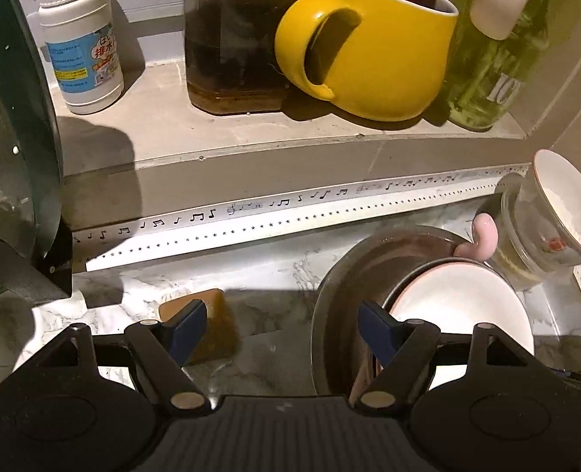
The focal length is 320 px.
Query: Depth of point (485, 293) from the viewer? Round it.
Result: 16cm
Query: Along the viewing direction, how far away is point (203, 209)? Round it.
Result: 20cm
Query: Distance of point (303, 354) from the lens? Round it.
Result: 23cm
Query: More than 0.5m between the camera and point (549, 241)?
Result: Nope
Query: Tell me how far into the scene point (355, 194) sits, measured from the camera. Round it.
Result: 23cm
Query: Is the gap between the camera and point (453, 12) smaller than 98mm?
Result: Nope
